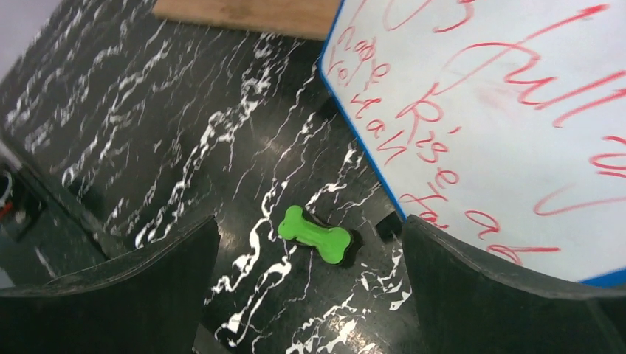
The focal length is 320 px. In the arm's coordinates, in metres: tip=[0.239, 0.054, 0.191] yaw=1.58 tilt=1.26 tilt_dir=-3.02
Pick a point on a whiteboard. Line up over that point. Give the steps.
Whiteboard: pixel (477, 85)
Spot straight below the gripper: (366, 261)
Error right in the picture: about 0.101 m
Error up in the picture: about 0.092 m
Picture right, in the arm's axes = (cos(yaw), sin(yaw)) = (cos(1.58), sin(1.58)) = (-0.009, 1.000)
Picture up, in the arm's axes = (-sin(yaw), cos(yaw)) = (-1.000, -0.009)
Move = error right * picture right + error up * picture up = 0.101 * (-0.009, 1.000) + 0.092 * (-1.000, -0.009) = (-0.093, 0.100) m
Goal = tip + move = (0.239, 0.054) + (-0.093, 0.100) = (0.146, 0.154) m
Distance to move = sqrt((-0.093)^2 + 0.100^2) = 0.137 m
Lined up before the move (within 0.02 m)? 0.137 >= 0.02, so no
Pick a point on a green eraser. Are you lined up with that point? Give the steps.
Green eraser: pixel (329, 239)
Spot straight below the gripper: (366, 261)
Error right in the picture: about -0.030 m
Error up in the picture: about 0.019 m
Picture right, in the arm's axes = (cos(yaw), sin(yaw)) = (cos(1.58), sin(1.58)) = (-0.009, 1.000)
Picture up, in the arm's axes = (-sin(yaw), cos(yaw)) = (-1.000, -0.009)
Move = error right * picture right + error up * picture up = -0.030 * (-0.009, 1.000) + 0.019 * (-1.000, -0.009) = (-0.019, -0.030) m
Goal = tip + move = (0.239, 0.054) + (-0.019, -0.030) = (0.220, 0.024) m
Distance to move = sqrt((-0.019)^2 + (-0.030)^2) = 0.036 m
Lined up (within 0.02 m)? 0.036 >= 0.02, so no
